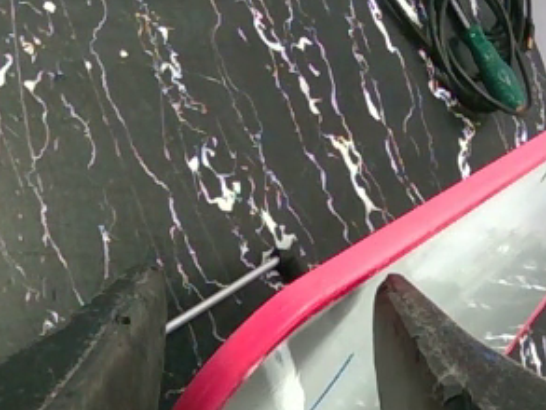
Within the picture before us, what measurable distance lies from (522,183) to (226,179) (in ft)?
0.96

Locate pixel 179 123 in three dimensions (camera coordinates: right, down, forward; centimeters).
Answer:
(-5.4, -4.8, 47.2)

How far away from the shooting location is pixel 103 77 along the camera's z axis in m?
0.44

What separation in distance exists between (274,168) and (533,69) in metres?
0.45

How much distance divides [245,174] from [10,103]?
0.516 ft

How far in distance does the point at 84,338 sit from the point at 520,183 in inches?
5.48

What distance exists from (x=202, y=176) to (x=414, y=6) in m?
0.32

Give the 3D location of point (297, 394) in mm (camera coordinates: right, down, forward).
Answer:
(5, 40, 174)

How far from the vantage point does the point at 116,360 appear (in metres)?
0.10

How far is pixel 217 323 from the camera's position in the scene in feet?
1.50

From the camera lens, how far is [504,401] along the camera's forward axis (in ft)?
0.28

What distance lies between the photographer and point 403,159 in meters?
0.63

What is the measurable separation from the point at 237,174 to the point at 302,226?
6.1 cm

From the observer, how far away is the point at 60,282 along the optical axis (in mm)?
392

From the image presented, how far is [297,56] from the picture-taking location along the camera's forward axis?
0.57m

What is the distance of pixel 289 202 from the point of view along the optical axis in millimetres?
523

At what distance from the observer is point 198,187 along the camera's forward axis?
470 millimetres

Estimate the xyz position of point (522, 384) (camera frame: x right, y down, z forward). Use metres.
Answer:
(0.028, 0.020, 0.091)
